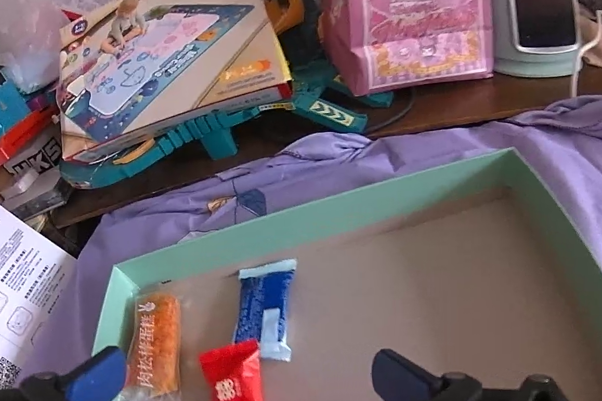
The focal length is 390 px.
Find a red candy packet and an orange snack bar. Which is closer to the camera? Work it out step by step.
Red candy packet: pixel (237, 391), depth: about 26.4 cm
Orange snack bar: pixel (155, 342), depth: about 31.0 cm
Depths: 26.4 < 31.0
Closer: red candy packet
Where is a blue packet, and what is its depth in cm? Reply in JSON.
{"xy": [265, 313], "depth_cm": 30.5}
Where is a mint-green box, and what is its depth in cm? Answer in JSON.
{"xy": [306, 215], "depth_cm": 31.8}
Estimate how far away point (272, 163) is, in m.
0.420
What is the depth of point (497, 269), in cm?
26.2
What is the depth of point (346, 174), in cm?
38.2
